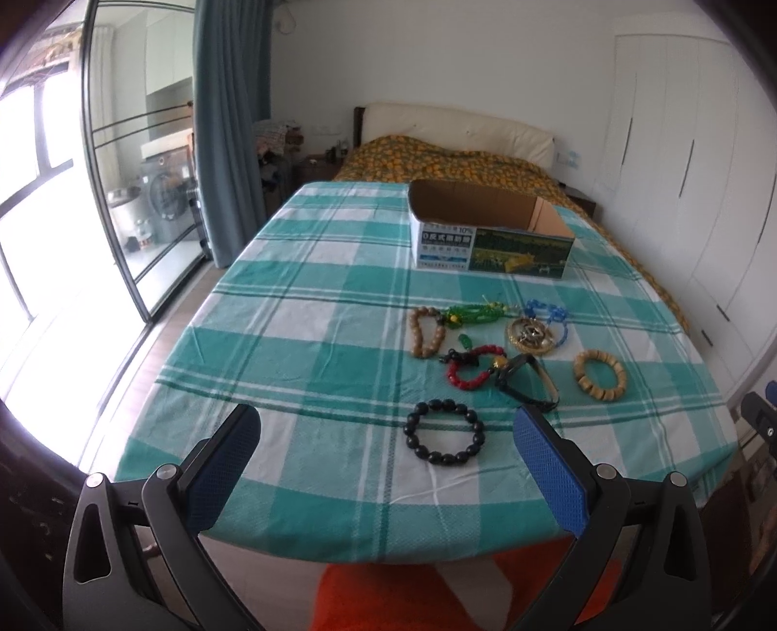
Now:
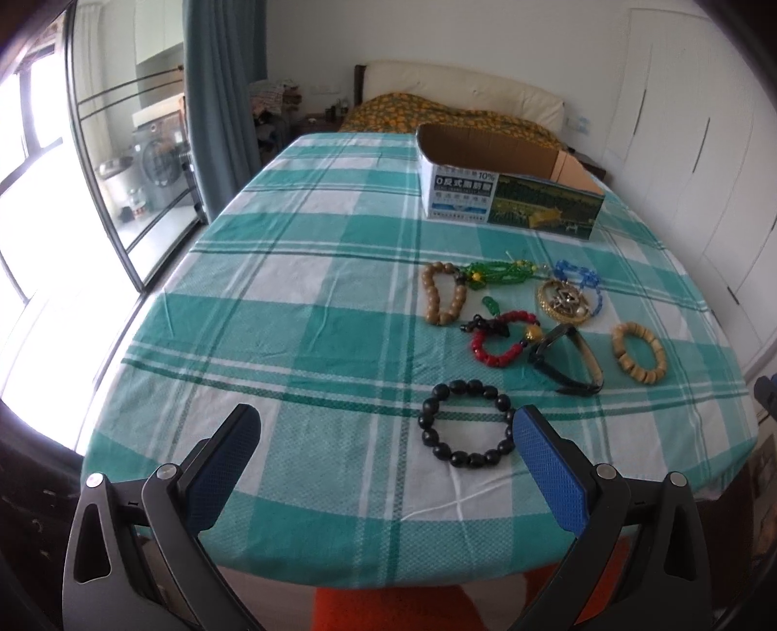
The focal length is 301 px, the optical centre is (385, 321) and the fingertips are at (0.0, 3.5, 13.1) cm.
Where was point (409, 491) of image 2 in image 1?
[396, 481]
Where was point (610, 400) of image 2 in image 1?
[569, 415]
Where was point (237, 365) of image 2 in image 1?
[260, 388]
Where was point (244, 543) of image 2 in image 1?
[266, 523]
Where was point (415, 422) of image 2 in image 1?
[401, 431]
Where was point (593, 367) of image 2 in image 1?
[551, 389]
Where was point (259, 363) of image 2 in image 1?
[279, 387]
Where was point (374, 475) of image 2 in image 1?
[369, 470]
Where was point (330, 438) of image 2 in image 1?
[336, 442]
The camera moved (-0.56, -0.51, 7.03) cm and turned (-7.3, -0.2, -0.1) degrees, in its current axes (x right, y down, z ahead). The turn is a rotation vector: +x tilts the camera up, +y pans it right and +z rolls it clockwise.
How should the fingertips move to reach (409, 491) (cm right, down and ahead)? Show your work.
Same point in image 1: (396, 481)
Lens distortion: noticeable, but triangulation still works here
With the camera's turn undone = (396, 481) rotated by (7.3, 0.2, 0.1) degrees = (396, 435)
Parallax in y = 435 − 491 = -56 px
Pixels from centre = 435 − 321 = 114 px
Depth = (focal length × move down − pixels from centre × move ahead) / parallax = (301 × (-0.51) − 114 × 7.03) / (-56) = (-153.51 − 801.42) / (-56) = -954.93 / (-56) = 17.1 cm
Right of the camera ≈ 1.5 cm
Down from the camera ≈ 10.9 cm
From the fingertips = (right, down, depth) − fingertips = (1.5, 10.9, 17.1) − (0.0, 3.5, 13.1) = (1.5, 7.4, 4.0) cm
Between the fingers? no
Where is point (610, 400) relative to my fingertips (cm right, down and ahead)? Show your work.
Same point in image 1: (569, 415)
Lens distortion: too large to triangulate
Depth by eye ≈ 21.2 cm
Right of the camera ≈ 20.7 cm
Down from the camera ≈ 7.2 cm
From the fingertips = (right, down, depth) − fingertips = (20.7, 7.2, 21.2) − (0.0, 3.5, 13.1) = (20.7, 3.7, 8.1) cm
Between the fingers? no
